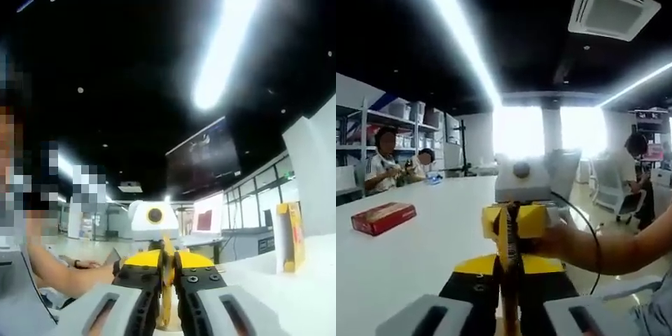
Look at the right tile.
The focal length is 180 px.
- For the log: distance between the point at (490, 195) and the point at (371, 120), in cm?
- Approx. 292.2 cm.
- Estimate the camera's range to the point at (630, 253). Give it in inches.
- Approx. 10.5 in.
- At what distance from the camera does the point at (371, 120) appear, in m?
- Approx. 2.478 m.
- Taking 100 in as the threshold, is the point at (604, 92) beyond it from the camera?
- Yes.
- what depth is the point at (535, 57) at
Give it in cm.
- Approx. 292.6 cm.
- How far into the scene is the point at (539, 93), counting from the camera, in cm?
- Approx. 459.6 cm.
